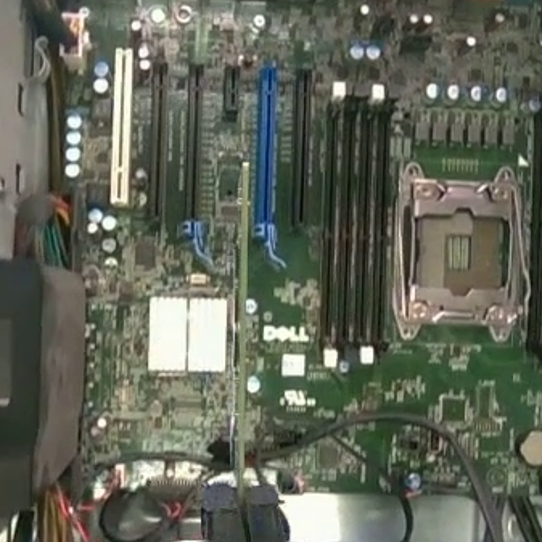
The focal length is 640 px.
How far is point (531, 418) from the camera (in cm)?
37.8
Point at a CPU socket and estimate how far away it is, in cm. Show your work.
Pixel: (459, 272)
Edges: (460, 180), (460, 324)
Apparent size = 324 - 180 = 144 px
Actual size ≈ 8.4 cm
Depth = focal length · actual size / apparent size = 640 · 8.4 / 144 = 37.3 cm
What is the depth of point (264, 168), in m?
0.361
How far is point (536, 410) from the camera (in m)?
0.378
